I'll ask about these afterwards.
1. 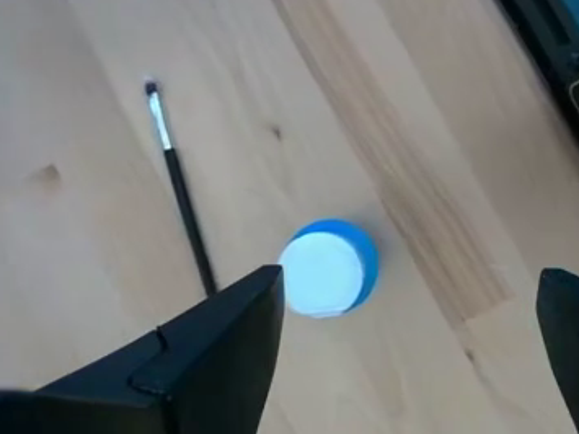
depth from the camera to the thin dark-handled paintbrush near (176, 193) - 10.8 inches.
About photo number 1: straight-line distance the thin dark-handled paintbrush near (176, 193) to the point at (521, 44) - 7.4 inches.
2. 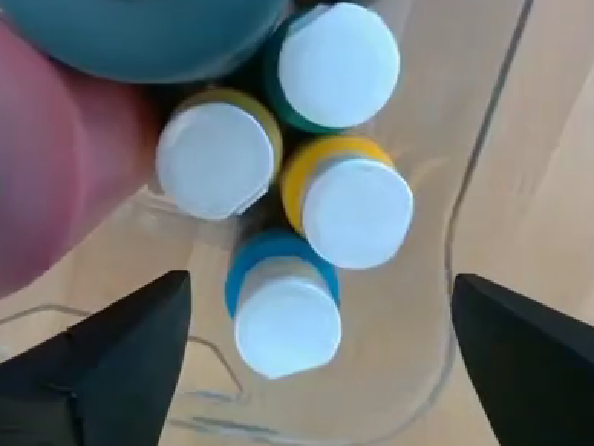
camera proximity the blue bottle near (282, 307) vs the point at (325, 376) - The blue bottle near (282, 307).
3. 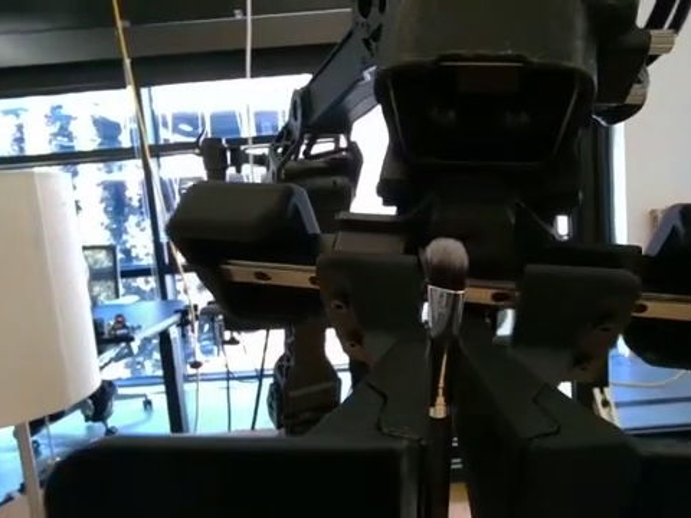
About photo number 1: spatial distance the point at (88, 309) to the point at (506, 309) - 8.3 inches.
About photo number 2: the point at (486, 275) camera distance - 9.4 inches.
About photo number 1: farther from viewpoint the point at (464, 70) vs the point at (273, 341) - The point at (464, 70).
